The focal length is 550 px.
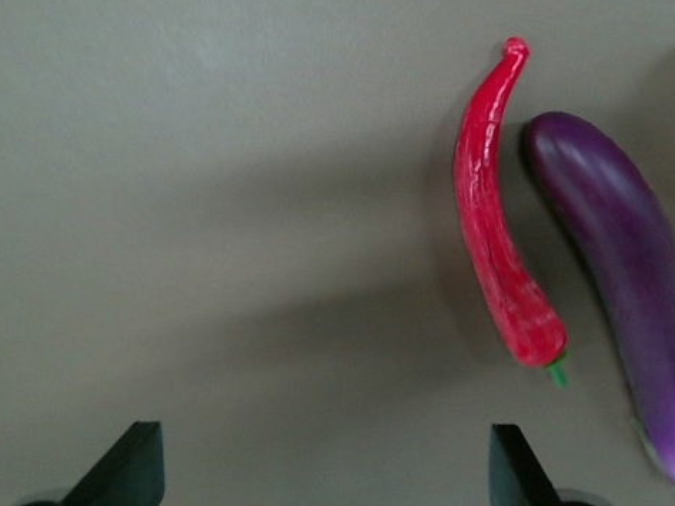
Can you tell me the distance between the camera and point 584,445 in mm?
311

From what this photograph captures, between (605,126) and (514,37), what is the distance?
0.212 feet

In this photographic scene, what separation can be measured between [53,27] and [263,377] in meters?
0.19

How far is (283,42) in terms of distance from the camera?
0.25 metres

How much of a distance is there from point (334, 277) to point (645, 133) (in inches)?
6.72

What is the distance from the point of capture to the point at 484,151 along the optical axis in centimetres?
24.8

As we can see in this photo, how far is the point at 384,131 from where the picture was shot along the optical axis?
0.26m

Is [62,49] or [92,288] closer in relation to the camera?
[62,49]

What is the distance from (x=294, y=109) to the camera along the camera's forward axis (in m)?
0.25

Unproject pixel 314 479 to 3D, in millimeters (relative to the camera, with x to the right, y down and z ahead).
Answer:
(-12, 124, 308)

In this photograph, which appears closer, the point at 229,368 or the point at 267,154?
the point at 267,154

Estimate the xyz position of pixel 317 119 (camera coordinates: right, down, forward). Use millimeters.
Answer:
(-9, -63, 256)

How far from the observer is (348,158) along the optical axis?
0.26 metres

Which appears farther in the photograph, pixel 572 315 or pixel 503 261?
pixel 572 315

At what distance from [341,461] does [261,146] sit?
174mm

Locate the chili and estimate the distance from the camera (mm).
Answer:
(495,237), 258 mm

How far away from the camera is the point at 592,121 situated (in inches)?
10.31

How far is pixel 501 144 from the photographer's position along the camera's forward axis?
26.3cm
